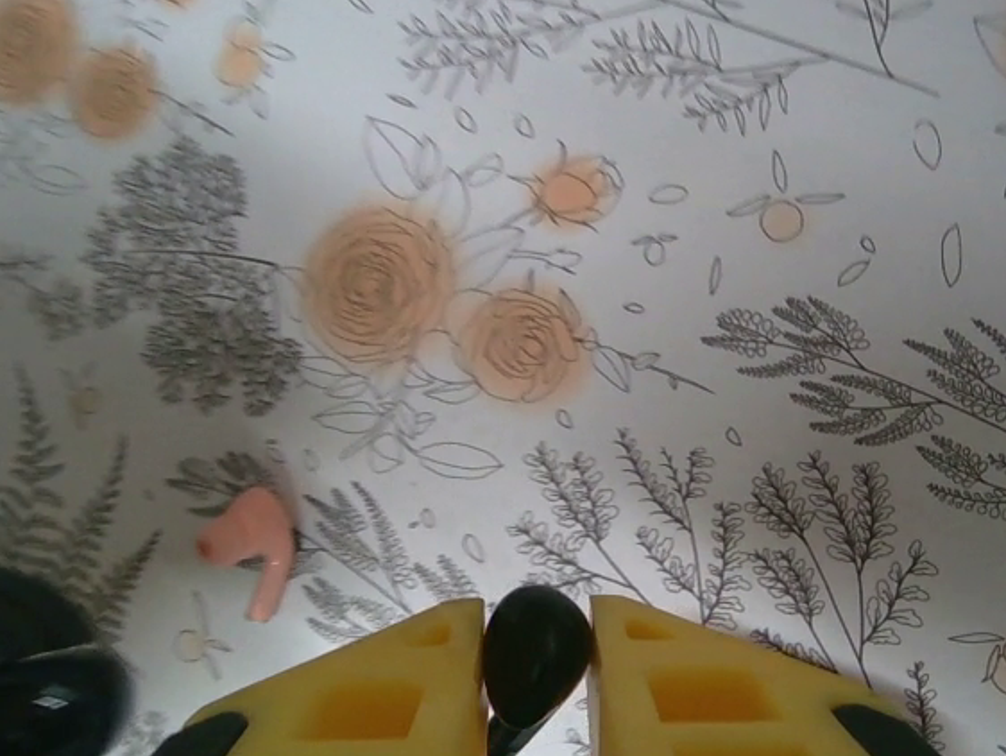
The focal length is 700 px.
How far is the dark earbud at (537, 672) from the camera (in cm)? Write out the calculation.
Real size ≈ 1.8 cm
Edges: (537, 584), (537, 731)
Size in the image = 731 - 584 = 147 px
Depth = focal length × real size / size in the image = 700 × 1.8 / 147 = 8.6 cm
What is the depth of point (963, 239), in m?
0.145
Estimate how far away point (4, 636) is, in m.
0.109
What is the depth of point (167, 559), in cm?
18.3
